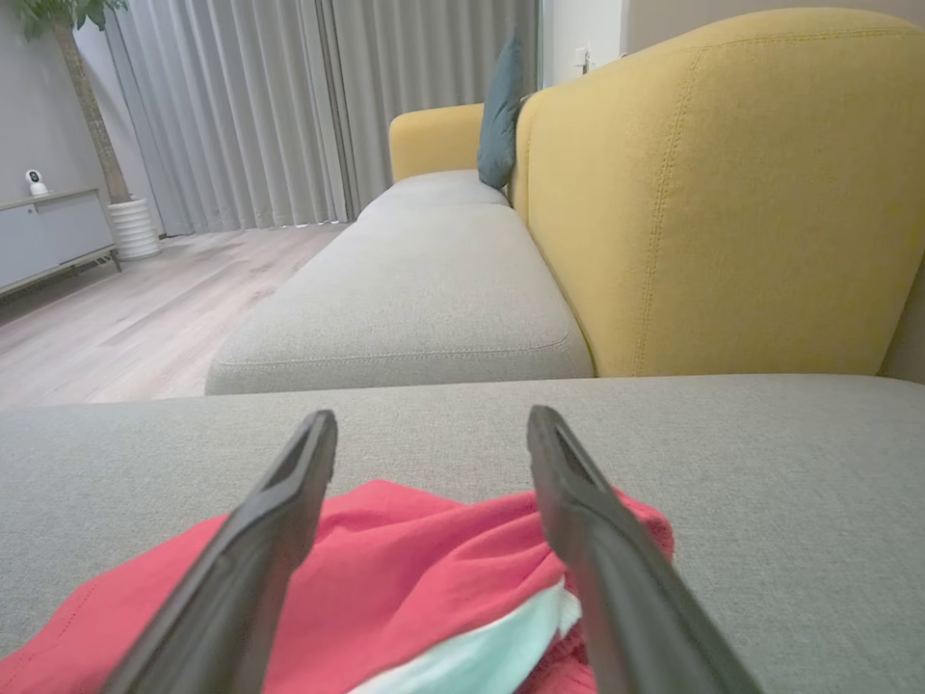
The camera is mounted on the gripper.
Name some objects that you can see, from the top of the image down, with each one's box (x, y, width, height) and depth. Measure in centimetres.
- gray curtain: [315, 0, 225, 211], 329.7 cm
- gray curtain: [114, 0, 233, 233], 351.7 cm
- blue cushion: [478, 32, 46, 157], 173.4 cm

